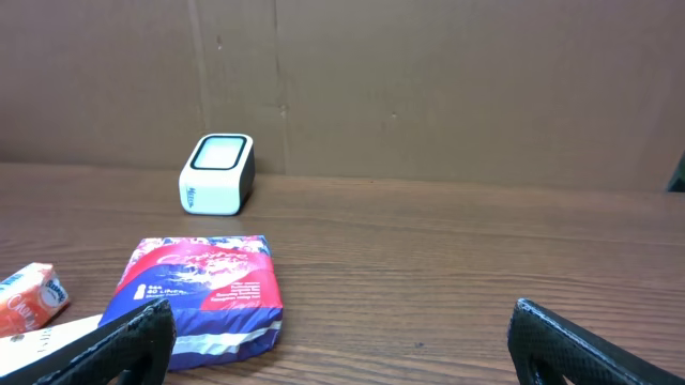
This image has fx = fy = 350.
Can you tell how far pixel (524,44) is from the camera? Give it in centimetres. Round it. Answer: 52 centimetres
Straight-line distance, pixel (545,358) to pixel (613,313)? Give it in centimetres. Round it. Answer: 35 centimetres
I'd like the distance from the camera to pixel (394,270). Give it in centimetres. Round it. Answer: 40 centimetres
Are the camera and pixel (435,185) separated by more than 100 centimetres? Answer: no
